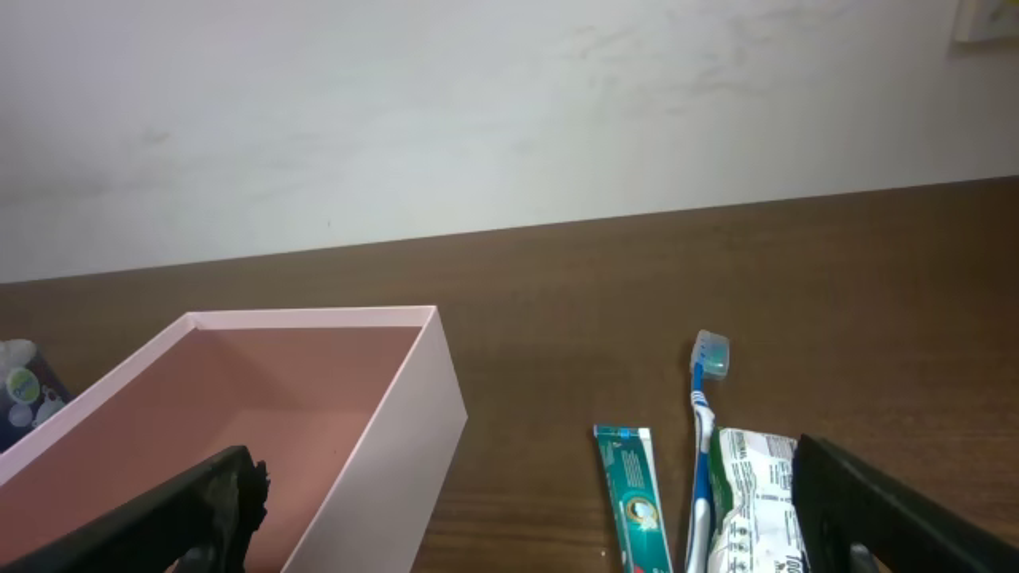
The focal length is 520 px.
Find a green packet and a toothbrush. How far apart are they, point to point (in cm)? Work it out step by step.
Green packet: pixel (624, 443), depth: about 30.2 cm
Toothbrush: pixel (709, 358), depth: about 34.9 cm
Difference in the image plane: about 8.0 cm
Depth difference = 34.9 - 30.2 = 4.7 cm
Total distance = sqrt(difference in the image plane^2 + depth difference^2) = sqrt(8.0^2 + 4.7^2) = 9.3 cm
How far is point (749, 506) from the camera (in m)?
0.23
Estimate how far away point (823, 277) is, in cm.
43.0
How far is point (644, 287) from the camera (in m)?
0.46
